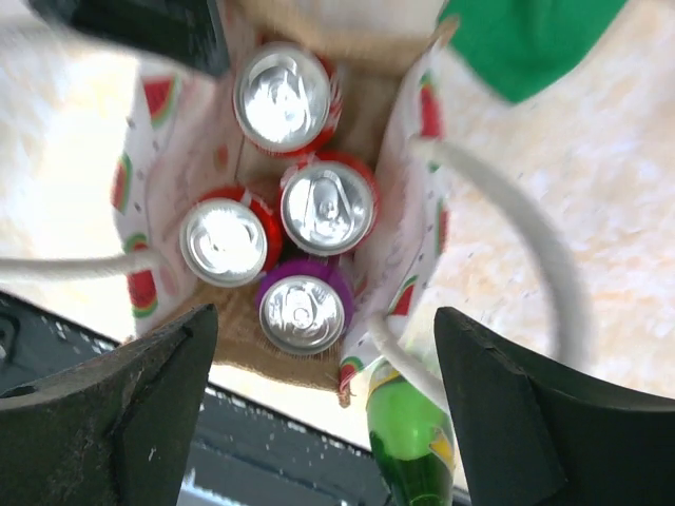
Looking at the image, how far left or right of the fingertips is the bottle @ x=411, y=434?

Right by 2.2 inches

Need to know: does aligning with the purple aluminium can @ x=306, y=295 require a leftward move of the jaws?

Yes

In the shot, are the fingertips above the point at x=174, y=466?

Yes

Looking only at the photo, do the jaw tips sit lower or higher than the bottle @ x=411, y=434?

Higher

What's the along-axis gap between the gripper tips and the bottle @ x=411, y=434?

0.4 inches

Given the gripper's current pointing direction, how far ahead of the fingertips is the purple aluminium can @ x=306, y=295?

2.7 inches

